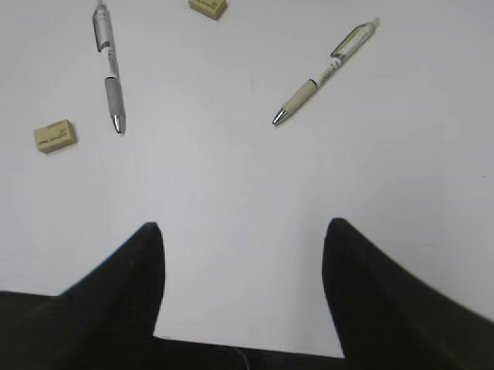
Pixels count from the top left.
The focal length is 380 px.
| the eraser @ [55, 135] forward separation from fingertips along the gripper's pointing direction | 23.6 cm |
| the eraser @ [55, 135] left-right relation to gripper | left |
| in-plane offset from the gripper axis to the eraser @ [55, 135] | left by 16.8 cm, then down by 4.1 cm |
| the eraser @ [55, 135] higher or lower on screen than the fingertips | higher |
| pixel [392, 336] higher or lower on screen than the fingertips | lower |
